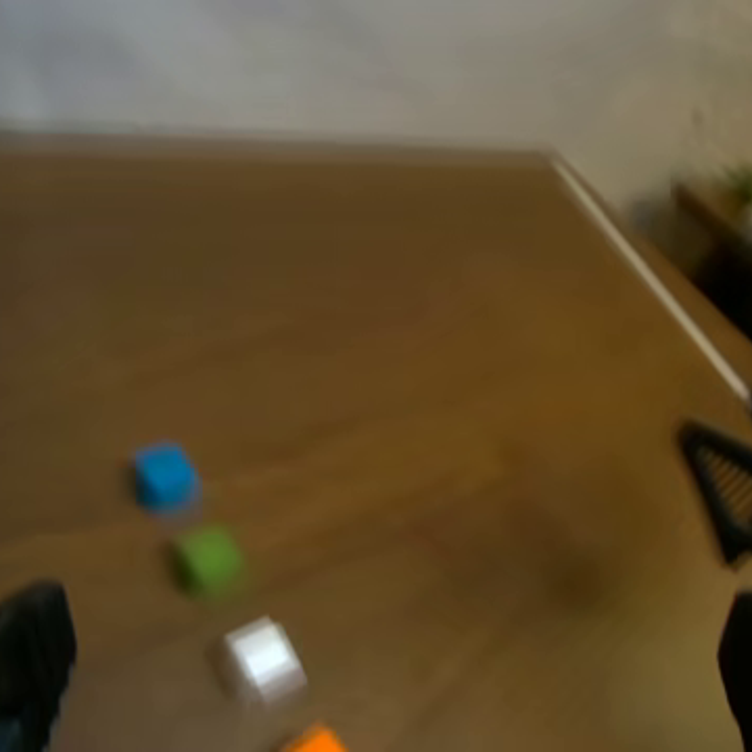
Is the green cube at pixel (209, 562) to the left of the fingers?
Yes
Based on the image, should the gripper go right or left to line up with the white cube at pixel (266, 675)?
left
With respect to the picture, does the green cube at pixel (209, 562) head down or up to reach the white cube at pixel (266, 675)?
down
